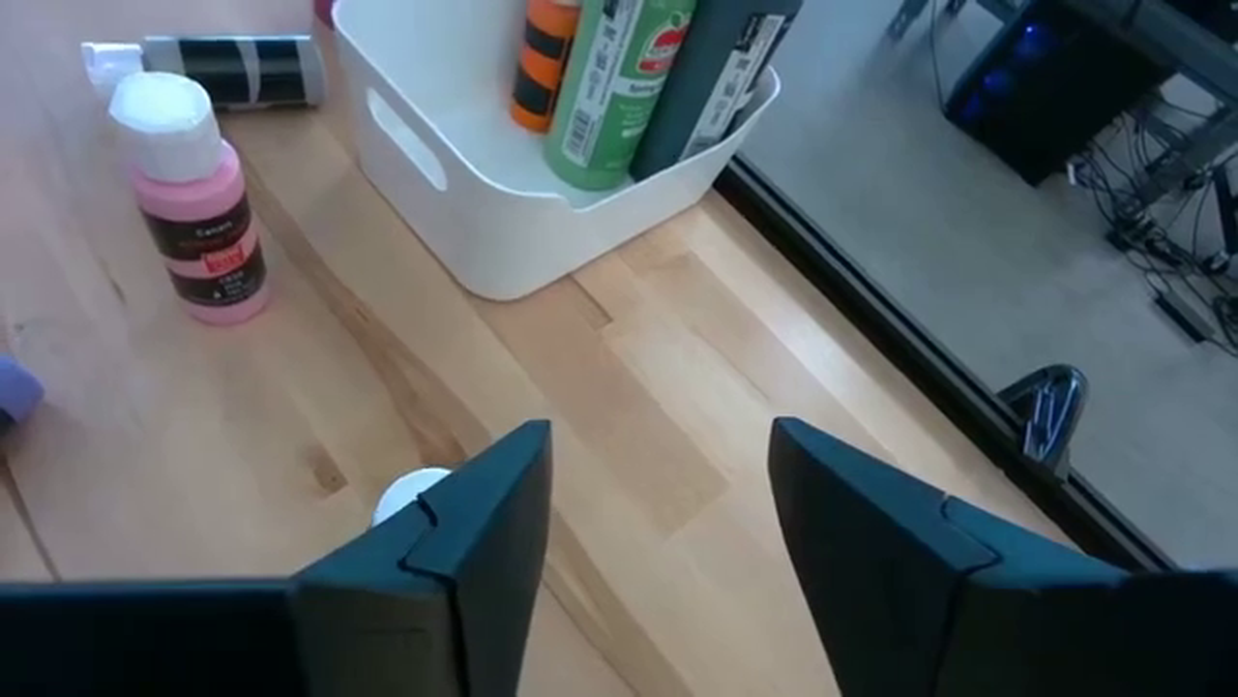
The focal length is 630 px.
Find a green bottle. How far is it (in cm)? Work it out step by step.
Location: (633, 30)
Endpoints: (567, 74), (657, 100)
Span in the image = √((657 - 567)² + (100 - 74)²) = 94 px
Physical span ≈ 4.6 cm
Depth = focal length × physical span / span in the image = 630 × 4.6 / 94 = 30.8 cm
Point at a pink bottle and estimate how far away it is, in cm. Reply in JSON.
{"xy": [186, 175], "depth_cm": 19.8}
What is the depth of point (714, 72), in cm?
30.5
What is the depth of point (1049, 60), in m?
2.03
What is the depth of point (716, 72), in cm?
30.4
